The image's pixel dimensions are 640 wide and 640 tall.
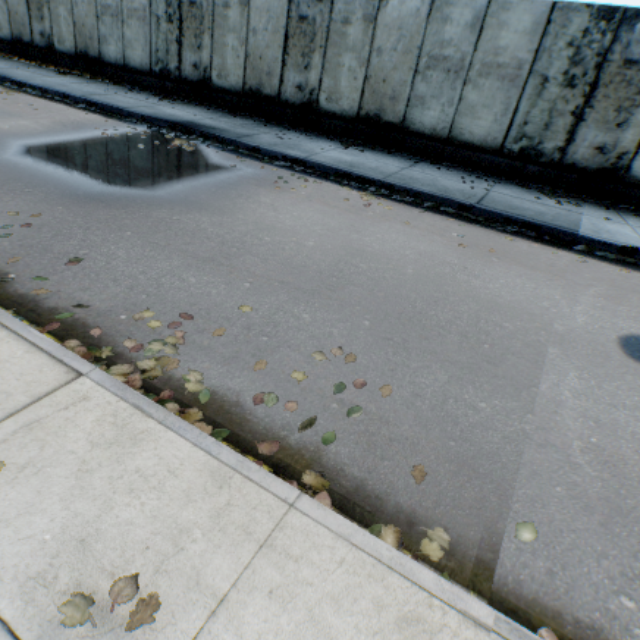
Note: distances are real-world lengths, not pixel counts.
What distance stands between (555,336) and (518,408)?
168 cm

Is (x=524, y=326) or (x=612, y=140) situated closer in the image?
(x=524, y=326)

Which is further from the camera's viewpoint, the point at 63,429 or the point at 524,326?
the point at 524,326

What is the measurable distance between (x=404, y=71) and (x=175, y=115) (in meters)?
5.95

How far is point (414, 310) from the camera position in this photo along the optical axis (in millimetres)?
5634

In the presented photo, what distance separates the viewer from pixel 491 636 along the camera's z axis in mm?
2433

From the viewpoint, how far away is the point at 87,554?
232 centimetres

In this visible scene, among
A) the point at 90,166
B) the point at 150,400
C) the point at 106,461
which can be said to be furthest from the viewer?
the point at 90,166

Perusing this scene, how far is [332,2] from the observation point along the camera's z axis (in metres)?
11.6

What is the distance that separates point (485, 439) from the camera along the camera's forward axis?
396cm

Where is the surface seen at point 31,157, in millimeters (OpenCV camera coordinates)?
(-5325, -2980, 8122)

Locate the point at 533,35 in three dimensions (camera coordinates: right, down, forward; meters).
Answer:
(4.31, -5.84, 10.21)

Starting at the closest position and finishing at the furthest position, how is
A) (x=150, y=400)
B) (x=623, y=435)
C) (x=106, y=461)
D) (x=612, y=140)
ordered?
(x=106, y=461) → (x=150, y=400) → (x=623, y=435) → (x=612, y=140)

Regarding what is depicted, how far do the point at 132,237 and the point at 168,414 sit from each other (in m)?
3.61

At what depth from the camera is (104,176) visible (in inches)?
310

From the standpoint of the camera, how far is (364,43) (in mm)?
11649

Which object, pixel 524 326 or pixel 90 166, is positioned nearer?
pixel 524 326

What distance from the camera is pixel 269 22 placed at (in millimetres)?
12457

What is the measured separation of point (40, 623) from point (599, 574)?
3188 millimetres

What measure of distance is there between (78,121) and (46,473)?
1108 centimetres

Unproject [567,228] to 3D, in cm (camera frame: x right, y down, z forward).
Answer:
(427, -161, 877)

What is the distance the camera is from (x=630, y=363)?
5454 mm

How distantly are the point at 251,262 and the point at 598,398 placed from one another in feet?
13.1
